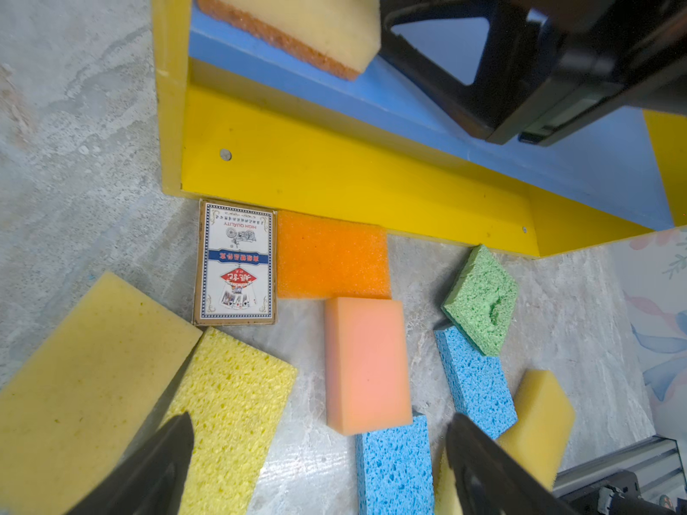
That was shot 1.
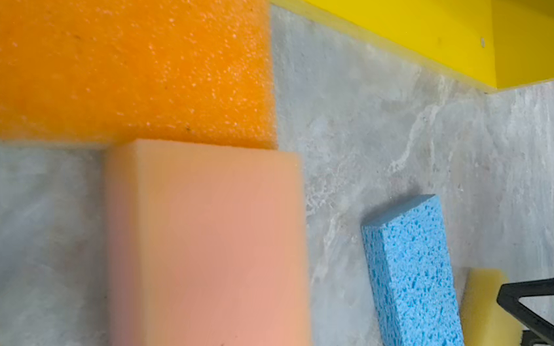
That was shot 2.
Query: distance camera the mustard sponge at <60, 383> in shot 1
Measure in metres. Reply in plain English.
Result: Looks like 0.145 m.
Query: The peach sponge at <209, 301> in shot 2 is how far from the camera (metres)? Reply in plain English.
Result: Close to 0.148 m.
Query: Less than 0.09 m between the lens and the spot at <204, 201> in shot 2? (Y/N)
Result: N
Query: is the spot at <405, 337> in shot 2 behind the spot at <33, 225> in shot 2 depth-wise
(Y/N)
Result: Y
